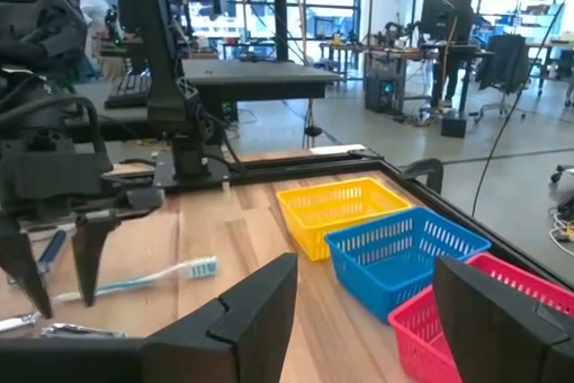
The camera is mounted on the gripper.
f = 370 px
in-hand camera vertical offset from the gripper's centerline to the red basket near (x=424, y=353):
0.14 m down
forward gap from the gripper tips along the gripper's pointing direction to the red basket near (x=424, y=353):
0.12 m
TCP to the blue basket near (x=387, y=249) along tool axis:
0.32 m
the blue basket near (x=387, y=249) lateral side relative to the gripper:
Right
fingertip-to-red basket near (x=424, y=353) lateral offset:
0.05 m right
